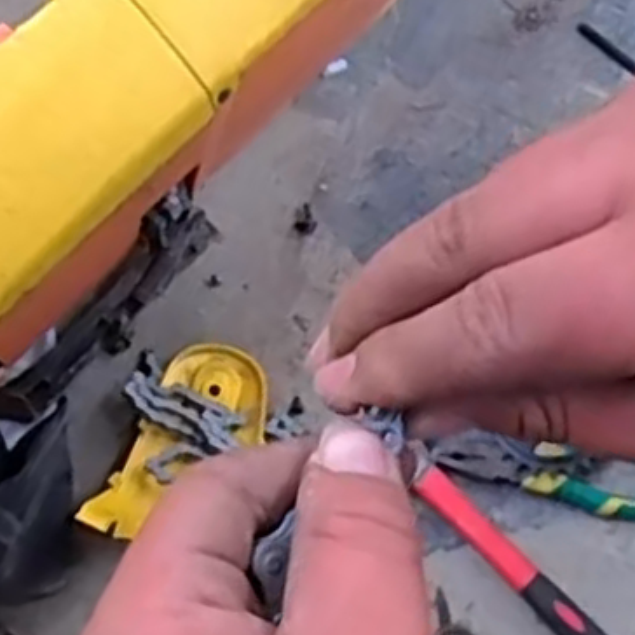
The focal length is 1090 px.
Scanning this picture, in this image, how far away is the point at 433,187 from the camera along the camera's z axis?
828 mm

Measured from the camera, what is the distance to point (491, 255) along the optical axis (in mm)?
215

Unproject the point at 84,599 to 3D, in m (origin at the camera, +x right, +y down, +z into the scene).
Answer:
(-0.161, 0.194, 0.746)

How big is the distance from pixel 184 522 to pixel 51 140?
0.398 metres

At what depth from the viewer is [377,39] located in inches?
33.54

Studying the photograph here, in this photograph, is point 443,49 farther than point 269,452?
Yes

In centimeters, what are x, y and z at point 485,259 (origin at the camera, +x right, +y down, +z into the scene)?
(3.3, -1.2, 21.6)

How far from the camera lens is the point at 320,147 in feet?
2.731

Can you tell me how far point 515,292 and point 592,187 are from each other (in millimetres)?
25

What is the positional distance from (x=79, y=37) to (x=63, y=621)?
1.298 feet

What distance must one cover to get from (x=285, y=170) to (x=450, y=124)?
133mm

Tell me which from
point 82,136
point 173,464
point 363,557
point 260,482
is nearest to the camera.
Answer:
point 363,557

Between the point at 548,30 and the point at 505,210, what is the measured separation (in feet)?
2.257

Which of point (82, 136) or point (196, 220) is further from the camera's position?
point (196, 220)

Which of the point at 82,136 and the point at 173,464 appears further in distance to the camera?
the point at 173,464

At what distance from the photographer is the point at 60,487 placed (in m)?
0.750

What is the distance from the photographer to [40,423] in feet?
2.484

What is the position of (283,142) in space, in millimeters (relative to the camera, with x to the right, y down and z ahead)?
(-26, -133, 831)

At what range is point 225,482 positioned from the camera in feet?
0.734

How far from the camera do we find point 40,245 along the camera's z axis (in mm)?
576

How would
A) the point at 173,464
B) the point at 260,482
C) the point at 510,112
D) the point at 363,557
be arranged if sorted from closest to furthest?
1. the point at 363,557
2. the point at 260,482
3. the point at 173,464
4. the point at 510,112

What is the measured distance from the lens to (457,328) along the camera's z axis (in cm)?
21.3

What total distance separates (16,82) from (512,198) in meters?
0.410
